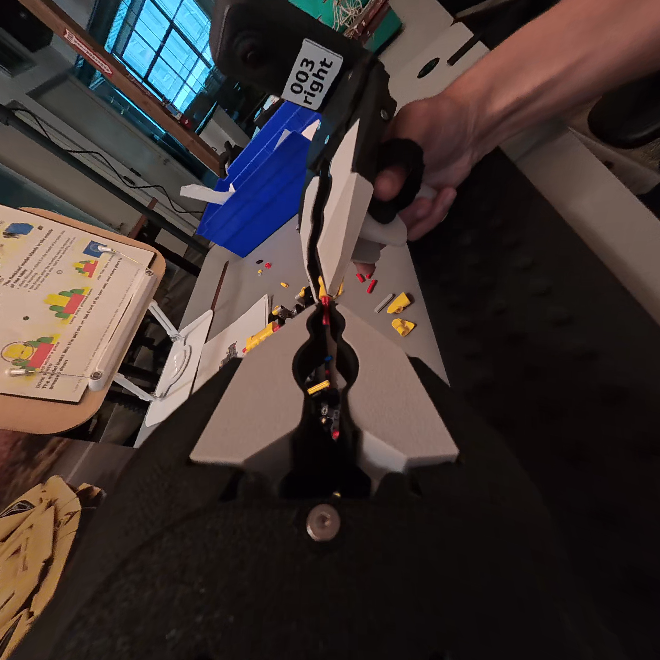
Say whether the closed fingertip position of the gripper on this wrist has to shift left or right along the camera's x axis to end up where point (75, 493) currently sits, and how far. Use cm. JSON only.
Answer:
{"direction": "left", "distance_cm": 29.9}

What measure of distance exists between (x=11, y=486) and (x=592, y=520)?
0.486m

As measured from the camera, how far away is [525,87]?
0.670 ft

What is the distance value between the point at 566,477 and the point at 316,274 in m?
0.155

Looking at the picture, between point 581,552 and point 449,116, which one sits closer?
point 581,552

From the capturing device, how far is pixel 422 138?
0.592 ft

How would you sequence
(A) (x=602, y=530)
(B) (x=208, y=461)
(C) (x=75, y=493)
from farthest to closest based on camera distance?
(C) (x=75, y=493) > (A) (x=602, y=530) > (B) (x=208, y=461)

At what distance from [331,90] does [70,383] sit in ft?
1.508

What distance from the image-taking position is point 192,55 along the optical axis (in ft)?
15.860

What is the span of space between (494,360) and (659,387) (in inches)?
2.51

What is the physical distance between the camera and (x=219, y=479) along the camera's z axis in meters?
0.060

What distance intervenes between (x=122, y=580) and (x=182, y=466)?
21mm

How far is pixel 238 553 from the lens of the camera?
0.046 m

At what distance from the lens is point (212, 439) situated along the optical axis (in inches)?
2.68

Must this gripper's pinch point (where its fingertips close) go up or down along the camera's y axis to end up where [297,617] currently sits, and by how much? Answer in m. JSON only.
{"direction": "down", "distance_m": 0.056}

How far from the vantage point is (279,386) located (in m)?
0.083

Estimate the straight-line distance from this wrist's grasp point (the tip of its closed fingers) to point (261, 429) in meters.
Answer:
0.093

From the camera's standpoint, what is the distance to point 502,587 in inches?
1.67

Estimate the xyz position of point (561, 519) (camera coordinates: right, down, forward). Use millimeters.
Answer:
(100, 82, 120)

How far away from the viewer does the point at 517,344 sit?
0.160 metres

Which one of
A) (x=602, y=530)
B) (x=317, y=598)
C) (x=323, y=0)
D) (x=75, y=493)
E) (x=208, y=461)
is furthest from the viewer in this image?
(x=323, y=0)

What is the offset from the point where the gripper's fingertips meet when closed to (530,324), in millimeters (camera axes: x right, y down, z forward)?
(115, 11, 6)

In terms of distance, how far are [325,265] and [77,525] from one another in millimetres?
418

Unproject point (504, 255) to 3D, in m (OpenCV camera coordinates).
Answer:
(0.118, -0.050, 0.187)

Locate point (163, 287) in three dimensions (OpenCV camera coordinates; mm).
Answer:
(-2476, -626, 4117)

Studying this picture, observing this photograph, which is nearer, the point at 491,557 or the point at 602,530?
the point at 491,557

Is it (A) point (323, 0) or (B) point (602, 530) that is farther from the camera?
(A) point (323, 0)
